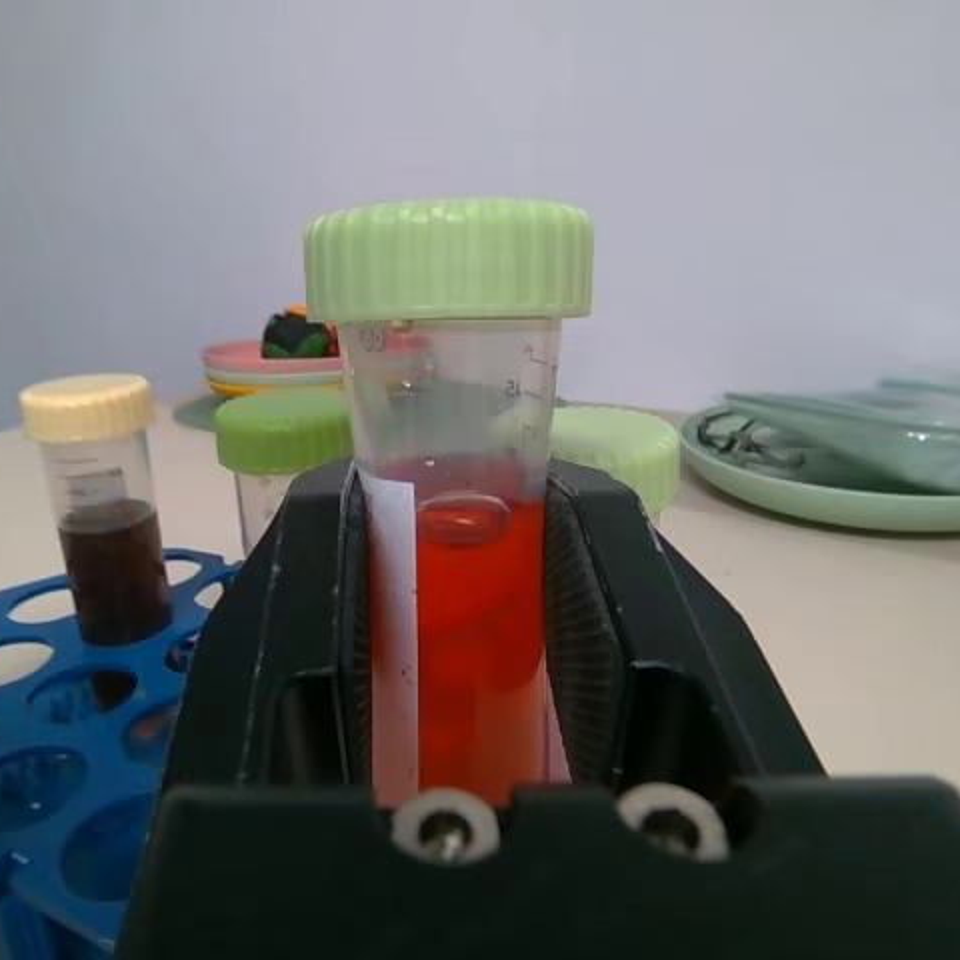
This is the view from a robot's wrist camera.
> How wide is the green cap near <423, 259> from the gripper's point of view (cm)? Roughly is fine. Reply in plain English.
1 centimetre
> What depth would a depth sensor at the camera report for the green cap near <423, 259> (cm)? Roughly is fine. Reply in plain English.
8 centimetres from the camera.
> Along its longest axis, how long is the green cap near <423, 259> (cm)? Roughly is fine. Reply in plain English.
Looks like 3 centimetres.
